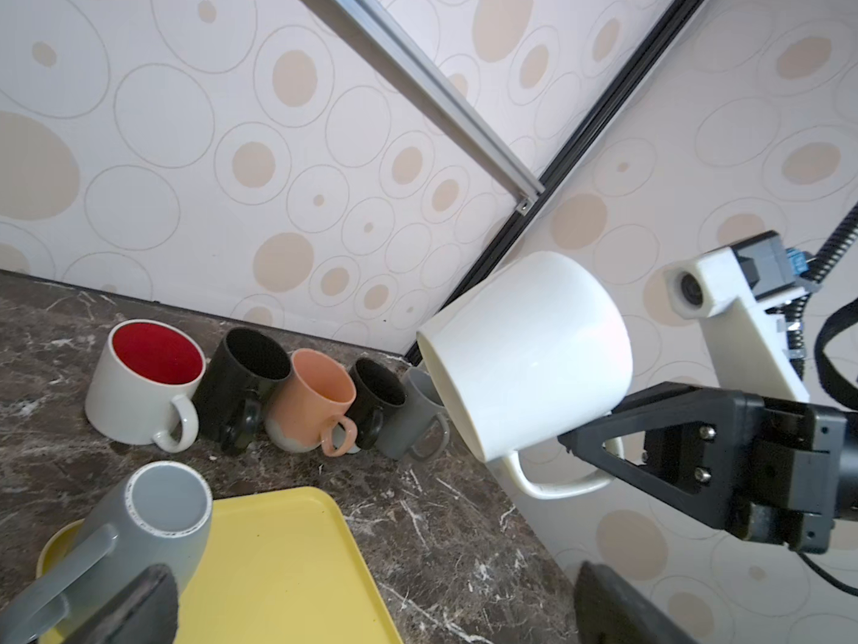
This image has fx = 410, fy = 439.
(1) What move in the plane at right angles to the fingers makes the tool tip face the white mug near [526, 350] head-on? Answer in inches. Roughly is fine. Format: JSON Count right and up as positive.
Solution: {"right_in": 3, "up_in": 0}
(2) How far sideways must you move the gripper to be aligned with the black mug near [218, 400]? Answer in inches. Roughly is fine. Format: JSON Positive means right.
Solution: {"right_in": -6}
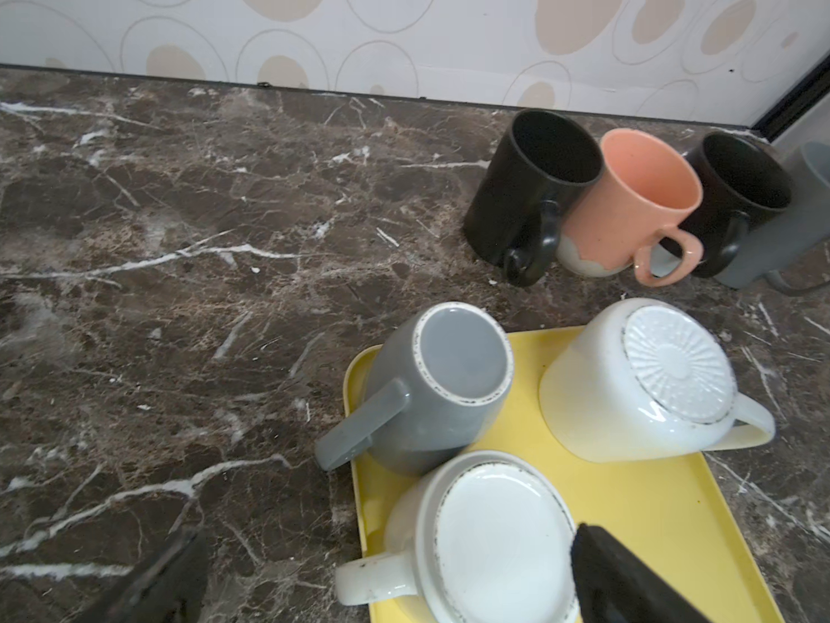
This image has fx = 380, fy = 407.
(3) What move in the plane at right angles to the fingers makes the tool tip face the white mug near [471, 564] head-on? Answer in inches. Roughly is fine. Format: JSON Count right and up as positive.
Solution: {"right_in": 1, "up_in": -3}
(4) How far sideways must you move the gripper to be aligned with the black mug near [516, 222]? Answer in inches. Roughly is fine. Format: JSON Count right as positive.
Solution: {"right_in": 4}
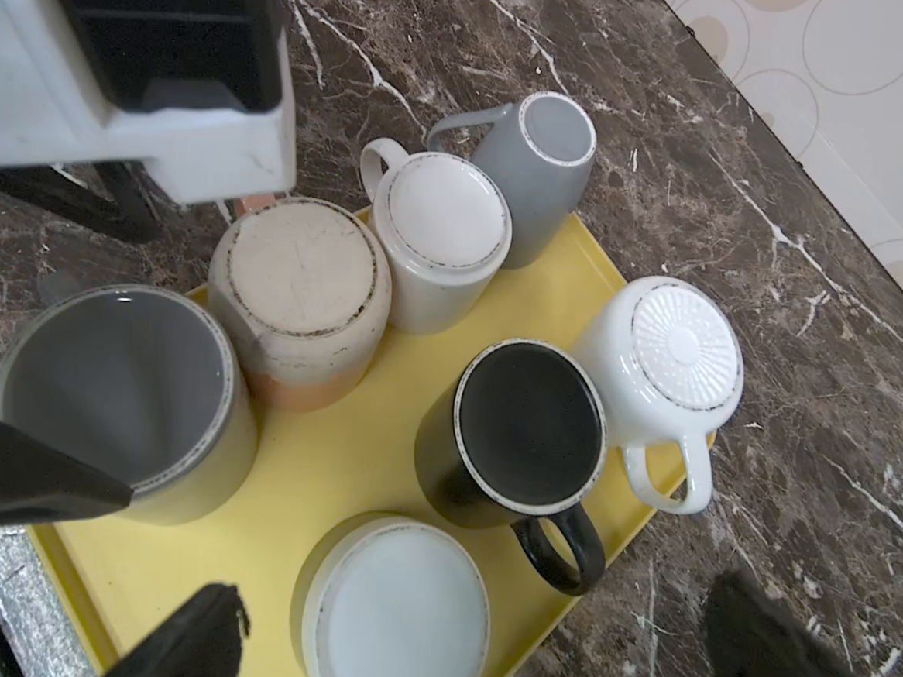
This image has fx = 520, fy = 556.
(5) How far sideways must you move the gripper to be aligned with the adjoining beige mug near [297, 276]? Answer in inches. Roughly is fine. Format: JSON Count right as positive.
Solution: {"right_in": -3}
